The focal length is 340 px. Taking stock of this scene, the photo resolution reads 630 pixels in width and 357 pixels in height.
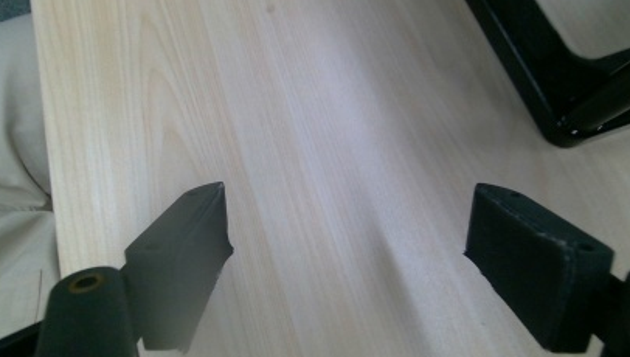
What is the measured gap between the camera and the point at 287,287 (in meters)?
0.167

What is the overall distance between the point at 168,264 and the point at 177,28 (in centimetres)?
19.6

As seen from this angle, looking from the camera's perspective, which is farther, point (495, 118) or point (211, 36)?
point (211, 36)

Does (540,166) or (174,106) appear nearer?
(540,166)

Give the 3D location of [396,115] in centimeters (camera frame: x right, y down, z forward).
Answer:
(4.6, -3.5, 18.9)

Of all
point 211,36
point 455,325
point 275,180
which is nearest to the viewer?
point 455,325

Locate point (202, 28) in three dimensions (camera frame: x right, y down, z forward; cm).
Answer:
(-7.1, -9.4, 21.3)

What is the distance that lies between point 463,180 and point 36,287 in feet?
1.044

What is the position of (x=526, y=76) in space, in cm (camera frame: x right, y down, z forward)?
(11.4, -5.5, 18.0)

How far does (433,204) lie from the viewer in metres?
0.174

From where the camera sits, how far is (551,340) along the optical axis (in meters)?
0.066

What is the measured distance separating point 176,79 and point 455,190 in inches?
6.79

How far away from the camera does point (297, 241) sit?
173mm

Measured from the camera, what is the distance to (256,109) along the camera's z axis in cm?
19.5

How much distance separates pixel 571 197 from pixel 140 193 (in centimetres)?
22.8

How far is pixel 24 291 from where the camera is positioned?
260 mm

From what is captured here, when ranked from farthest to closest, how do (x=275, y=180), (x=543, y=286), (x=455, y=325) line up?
1. (x=275, y=180)
2. (x=455, y=325)
3. (x=543, y=286)

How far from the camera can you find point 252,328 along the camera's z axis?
16.3cm

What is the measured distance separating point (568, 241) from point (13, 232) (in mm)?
373

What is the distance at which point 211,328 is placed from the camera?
16.4cm

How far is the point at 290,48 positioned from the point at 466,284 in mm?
163

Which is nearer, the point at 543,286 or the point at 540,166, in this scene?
the point at 543,286

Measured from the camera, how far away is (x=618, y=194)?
0.555 feet
